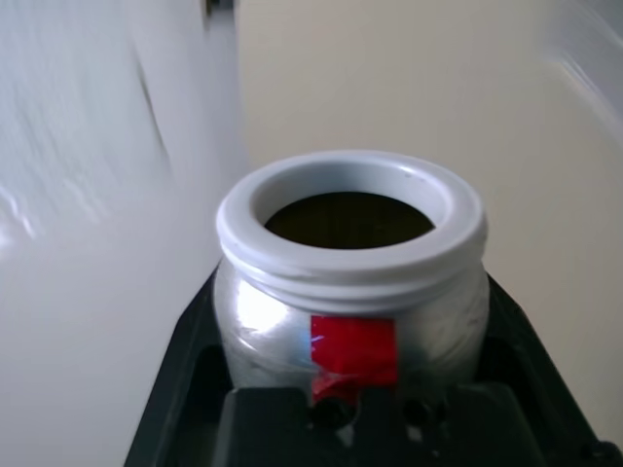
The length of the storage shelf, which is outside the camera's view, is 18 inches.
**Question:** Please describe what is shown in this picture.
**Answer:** A shiny metallic container with a thick white rim and a piece of red tape on its side is held at a black gripper, against a blurred, pale background.

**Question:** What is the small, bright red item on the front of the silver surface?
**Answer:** A piece of red tape.

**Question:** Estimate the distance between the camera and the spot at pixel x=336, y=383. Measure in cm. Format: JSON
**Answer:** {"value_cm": 6.6}

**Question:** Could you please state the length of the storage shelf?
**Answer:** The storage shelf is 18 inches long.

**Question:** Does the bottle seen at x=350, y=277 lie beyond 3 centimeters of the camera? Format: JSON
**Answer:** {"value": true}

